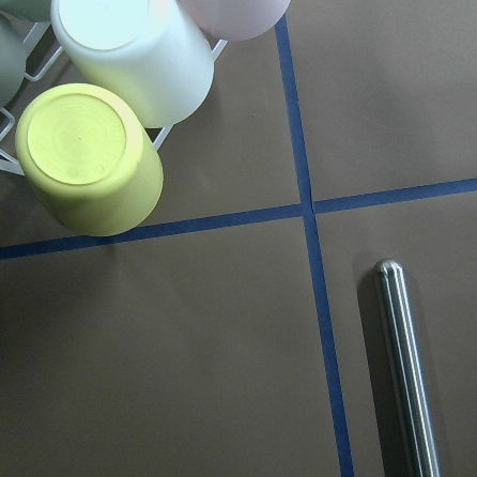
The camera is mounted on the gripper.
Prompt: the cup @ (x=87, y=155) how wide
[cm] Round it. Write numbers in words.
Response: six centimetres

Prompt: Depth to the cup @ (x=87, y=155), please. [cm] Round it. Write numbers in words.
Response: twenty-three centimetres

